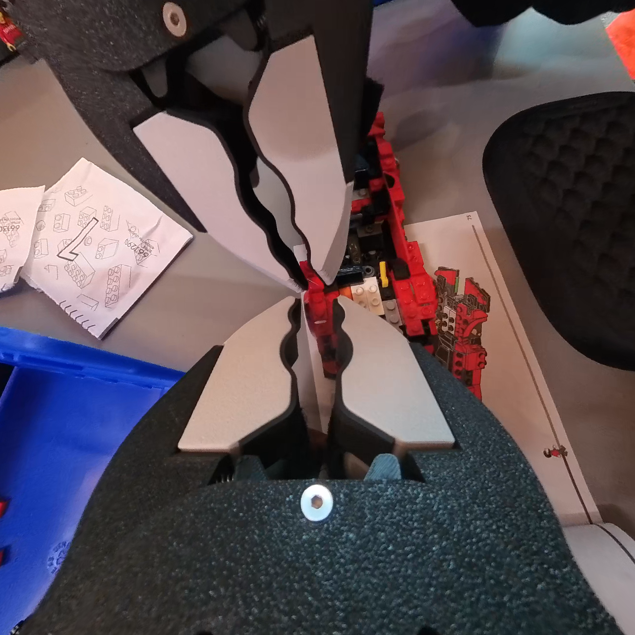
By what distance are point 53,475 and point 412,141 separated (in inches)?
12.74

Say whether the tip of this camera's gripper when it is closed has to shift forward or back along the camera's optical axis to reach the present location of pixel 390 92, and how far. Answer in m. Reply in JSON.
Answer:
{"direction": "forward", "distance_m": 0.076}

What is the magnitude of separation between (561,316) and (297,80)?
0.579ft

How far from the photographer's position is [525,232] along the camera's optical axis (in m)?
0.17

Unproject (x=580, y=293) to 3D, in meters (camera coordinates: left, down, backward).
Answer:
(-0.144, -0.013, -0.146)

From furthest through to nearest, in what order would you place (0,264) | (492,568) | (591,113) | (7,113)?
1. (7,113)
2. (0,264)
3. (591,113)
4. (492,568)

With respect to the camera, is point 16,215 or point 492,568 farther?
point 16,215

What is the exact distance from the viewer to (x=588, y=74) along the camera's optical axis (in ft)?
0.68

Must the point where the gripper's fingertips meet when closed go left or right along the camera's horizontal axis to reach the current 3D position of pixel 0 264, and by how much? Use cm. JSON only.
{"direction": "left", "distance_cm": 23.2}

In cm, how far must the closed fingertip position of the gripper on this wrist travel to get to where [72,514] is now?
17.9

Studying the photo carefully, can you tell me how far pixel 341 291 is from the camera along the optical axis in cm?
15.8

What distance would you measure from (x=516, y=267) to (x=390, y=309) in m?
0.09

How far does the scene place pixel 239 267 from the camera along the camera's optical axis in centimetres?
18.6

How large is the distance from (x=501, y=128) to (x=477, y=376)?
172 mm

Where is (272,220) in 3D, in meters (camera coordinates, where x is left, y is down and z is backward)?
(0.020, -0.044, -0.120)

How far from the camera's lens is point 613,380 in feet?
0.48

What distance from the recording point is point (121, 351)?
0.17m

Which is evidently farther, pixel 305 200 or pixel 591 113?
pixel 591 113

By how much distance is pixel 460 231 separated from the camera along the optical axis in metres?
0.18

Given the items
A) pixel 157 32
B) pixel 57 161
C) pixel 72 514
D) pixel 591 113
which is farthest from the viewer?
pixel 57 161

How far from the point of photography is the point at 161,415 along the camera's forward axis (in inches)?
2.80

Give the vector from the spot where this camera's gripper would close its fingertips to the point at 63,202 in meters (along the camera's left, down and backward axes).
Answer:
(0.199, -0.081, -0.064)

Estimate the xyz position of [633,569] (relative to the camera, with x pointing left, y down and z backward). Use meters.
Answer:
(-0.125, 0.100, -0.106)

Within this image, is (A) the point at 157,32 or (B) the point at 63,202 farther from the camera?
(B) the point at 63,202

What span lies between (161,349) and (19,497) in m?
0.11

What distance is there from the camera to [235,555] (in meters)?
0.04

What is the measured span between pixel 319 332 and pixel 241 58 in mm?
114
